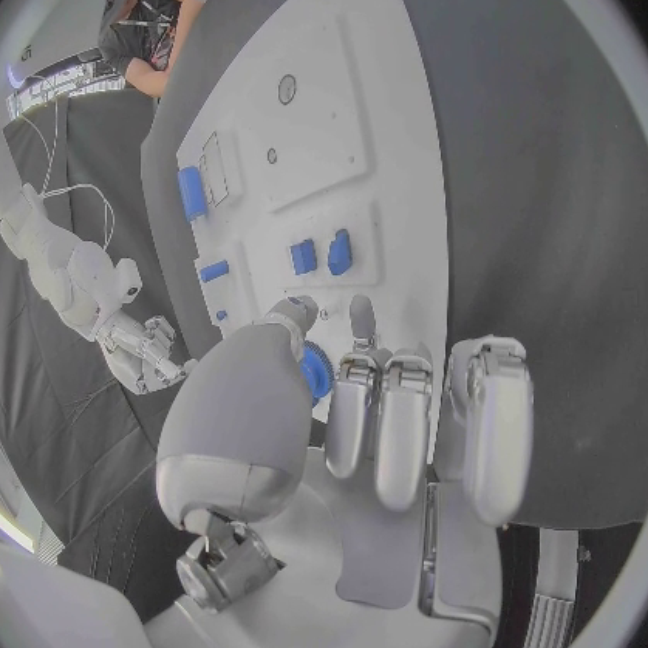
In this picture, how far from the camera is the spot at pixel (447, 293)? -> approx. 13.7 centimeters
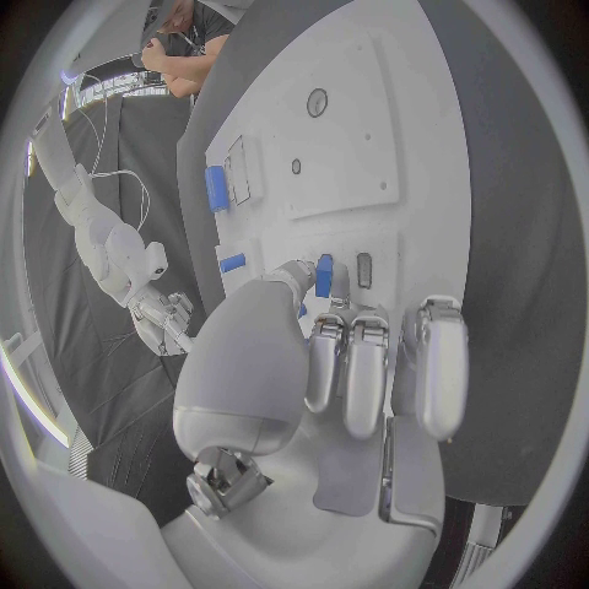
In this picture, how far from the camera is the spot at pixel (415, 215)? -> approx. 9.5 centimeters
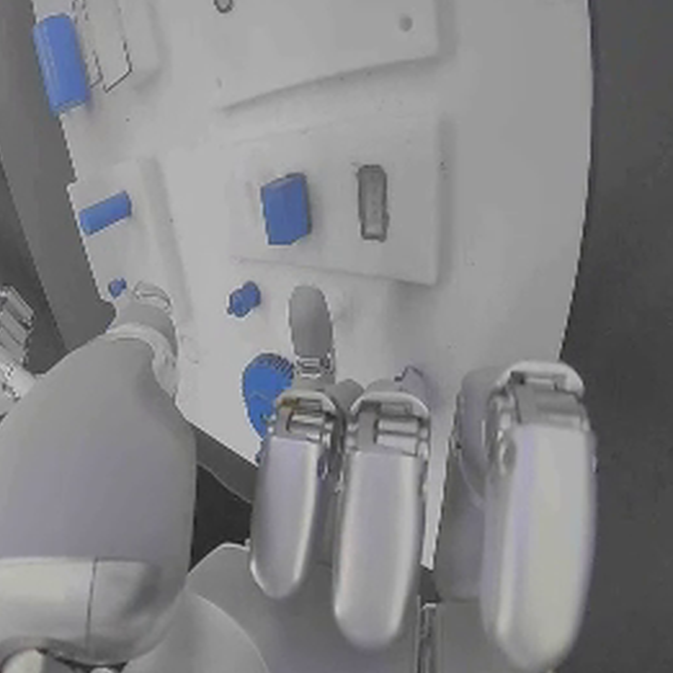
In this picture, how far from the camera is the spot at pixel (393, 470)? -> approx. 7.3 centimeters
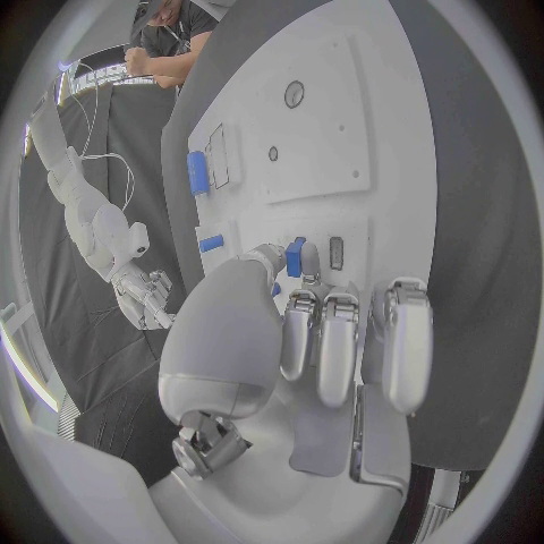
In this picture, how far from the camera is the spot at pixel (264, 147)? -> approx. 14.5 centimeters
